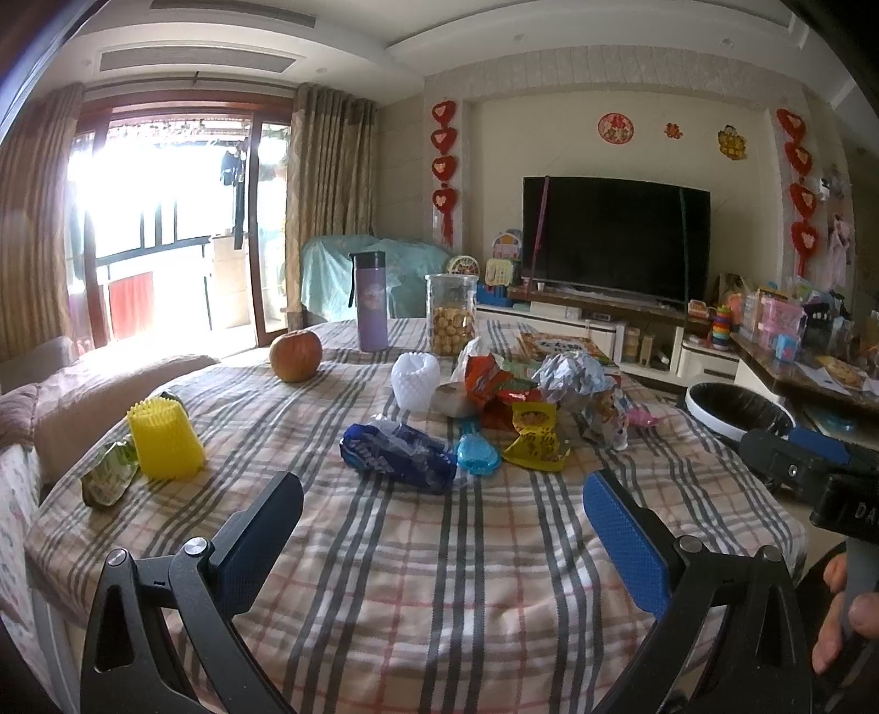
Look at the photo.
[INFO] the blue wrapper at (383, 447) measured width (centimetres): 5.0
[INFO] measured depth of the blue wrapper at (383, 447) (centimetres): 28.4
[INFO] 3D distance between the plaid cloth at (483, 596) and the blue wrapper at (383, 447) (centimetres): 15.0
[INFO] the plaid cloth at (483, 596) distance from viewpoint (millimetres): 185
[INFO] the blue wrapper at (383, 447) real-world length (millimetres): 104
